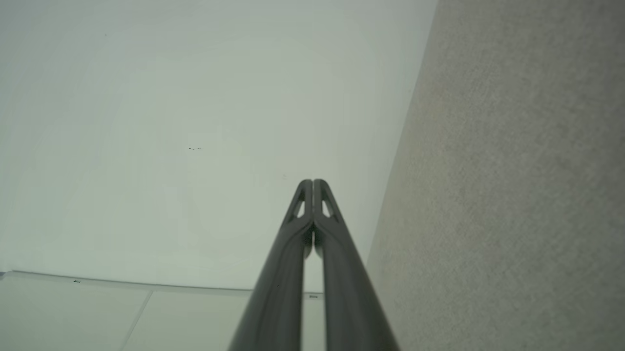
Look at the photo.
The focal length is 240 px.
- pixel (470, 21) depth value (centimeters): 20.6
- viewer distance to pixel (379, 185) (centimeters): 70.1
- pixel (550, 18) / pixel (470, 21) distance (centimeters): 8.6
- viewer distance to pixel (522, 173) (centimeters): 15.0
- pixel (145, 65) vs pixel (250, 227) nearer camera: pixel (145, 65)
